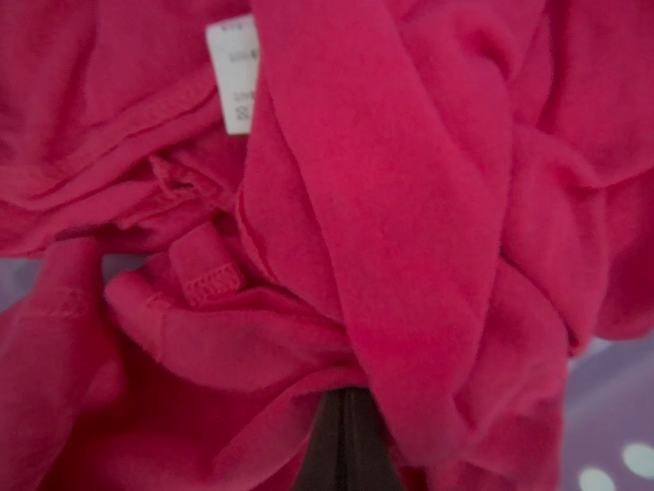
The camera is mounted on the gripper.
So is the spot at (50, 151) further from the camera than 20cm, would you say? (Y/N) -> N
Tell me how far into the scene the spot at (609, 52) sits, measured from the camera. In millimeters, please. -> Roughly 61mm.
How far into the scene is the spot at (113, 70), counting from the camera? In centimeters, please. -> Looks like 6.9cm.
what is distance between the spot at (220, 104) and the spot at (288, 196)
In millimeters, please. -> About 28mm, straight-line.
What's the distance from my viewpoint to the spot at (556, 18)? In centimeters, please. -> Depth: 6.3cm.
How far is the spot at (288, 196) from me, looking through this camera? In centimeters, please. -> Approximately 6.2cm.
